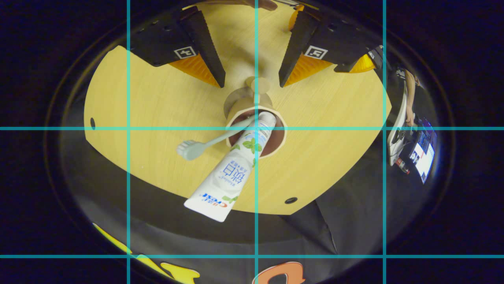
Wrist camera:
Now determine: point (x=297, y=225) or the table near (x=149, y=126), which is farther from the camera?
point (x=297, y=225)
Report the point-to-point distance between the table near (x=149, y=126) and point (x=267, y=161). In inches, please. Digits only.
13.1
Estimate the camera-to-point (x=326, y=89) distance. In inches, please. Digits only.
9.6
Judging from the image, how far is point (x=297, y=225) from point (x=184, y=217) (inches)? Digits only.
22.6
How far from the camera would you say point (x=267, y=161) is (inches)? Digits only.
13.1
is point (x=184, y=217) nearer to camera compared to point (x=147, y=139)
no
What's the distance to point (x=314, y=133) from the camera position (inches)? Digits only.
11.9
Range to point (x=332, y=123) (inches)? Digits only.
11.6
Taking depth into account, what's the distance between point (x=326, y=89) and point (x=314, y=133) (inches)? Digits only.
5.2
